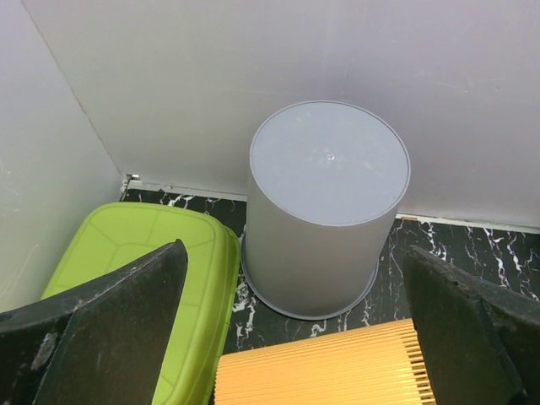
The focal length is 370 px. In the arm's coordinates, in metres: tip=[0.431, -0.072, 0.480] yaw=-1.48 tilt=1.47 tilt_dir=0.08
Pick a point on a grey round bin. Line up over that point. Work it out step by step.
Grey round bin: at (327, 185)
Where the gripper would land: (273, 371)
Gap right in the picture ≈ 0.051 m
Gap up in the picture ≈ 0.182 m
Picture right, in the arm's axes = (cos(yaw), sin(yaw)) = (cos(-1.48), sin(-1.48)) = (0.091, -0.996)
Picture up, in the arm's axes = (-sin(yaw), cos(yaw)) = (0.996, 0.091)
Move = gap right × picture right + gap up × picture up = 0.051 × (0.091, -0.996) + 0.182 × (0.996, 0.091) = (0.186, -0.034) m
New position = tip + move = (0.431, -0.072) + (0.186, -0.034) = (0.617, -0.106) m
Length of the move = √(0.186² + (-0.034)²) = 0.189 m
Lined up already (within 0.02 m)? 0.189 ≥ 0.02, so no
